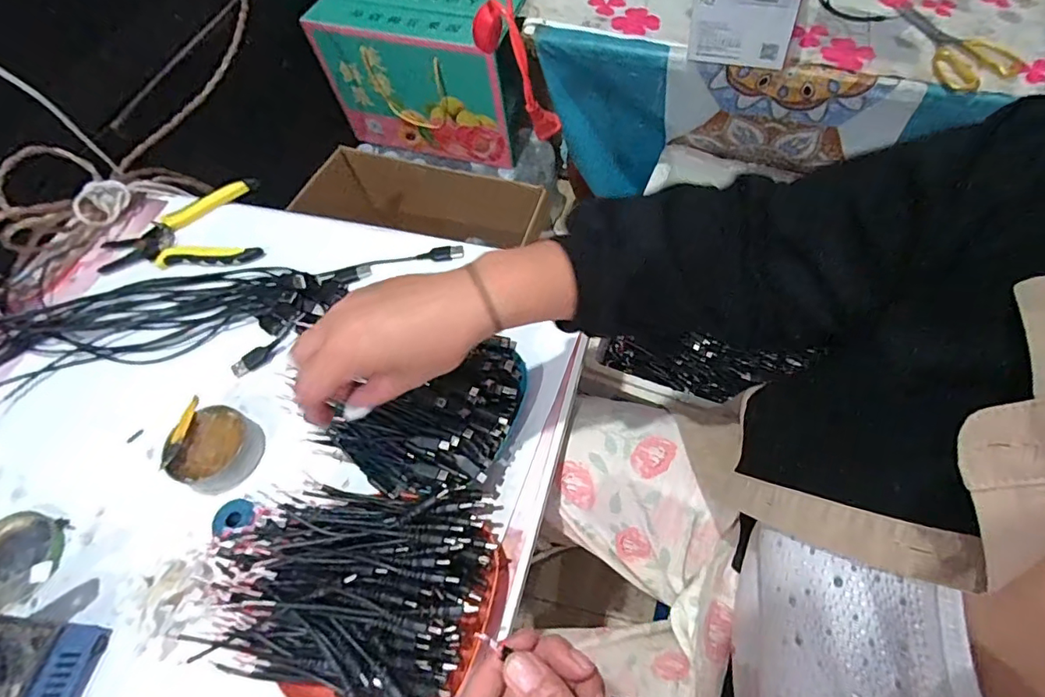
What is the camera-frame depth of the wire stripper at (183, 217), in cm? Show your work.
Opposite edges: (100, 273), (249, 185)
Actual span across the view ≈ 18.4 cm
Span in pixels = √((249 − 100)² + (273 − 185)²) = 173 px
Focal length ≈ 530 px
Depth = focal length × actual span / span in pixels = 530 × 18.4 / 173 = 56.4 cm
